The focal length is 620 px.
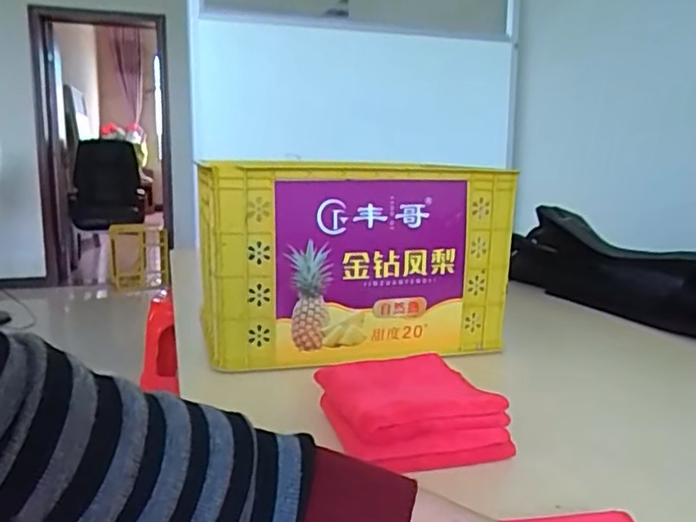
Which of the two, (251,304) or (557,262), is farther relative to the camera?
(557,262)

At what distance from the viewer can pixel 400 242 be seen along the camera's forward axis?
90.9 centimetres

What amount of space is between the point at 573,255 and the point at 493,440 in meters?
0.837

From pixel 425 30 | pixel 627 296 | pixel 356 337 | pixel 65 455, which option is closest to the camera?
pixel 65 455

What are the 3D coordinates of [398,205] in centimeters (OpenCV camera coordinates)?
(7.3, -8.0, 89.1)

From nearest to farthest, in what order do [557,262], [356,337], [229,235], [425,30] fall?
[229,235], [356,337], [557,262], [425,30]

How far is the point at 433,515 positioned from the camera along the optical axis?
275mm

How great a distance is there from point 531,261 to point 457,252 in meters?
0.613

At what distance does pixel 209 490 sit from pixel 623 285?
1.190 meters

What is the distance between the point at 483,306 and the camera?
3.247 feet

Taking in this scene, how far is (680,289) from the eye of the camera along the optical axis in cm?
120.6

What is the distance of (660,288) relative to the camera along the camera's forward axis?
122.0 cm

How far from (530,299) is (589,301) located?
0.416 feet

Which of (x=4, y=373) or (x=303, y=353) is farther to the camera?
(x=303, y=353)

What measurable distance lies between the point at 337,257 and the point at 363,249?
0.131ft

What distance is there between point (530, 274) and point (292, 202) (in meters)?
0.819

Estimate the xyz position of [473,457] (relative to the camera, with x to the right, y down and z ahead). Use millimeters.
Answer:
(128, 199, 625)

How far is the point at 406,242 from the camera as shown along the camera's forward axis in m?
0.913

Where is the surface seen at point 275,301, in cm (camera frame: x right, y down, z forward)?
(-10.3, 5.7, 87.4)

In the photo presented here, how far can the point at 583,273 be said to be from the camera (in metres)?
1.339

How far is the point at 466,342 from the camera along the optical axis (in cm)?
98.6

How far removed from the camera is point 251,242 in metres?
0.842

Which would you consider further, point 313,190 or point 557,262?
point 557,262
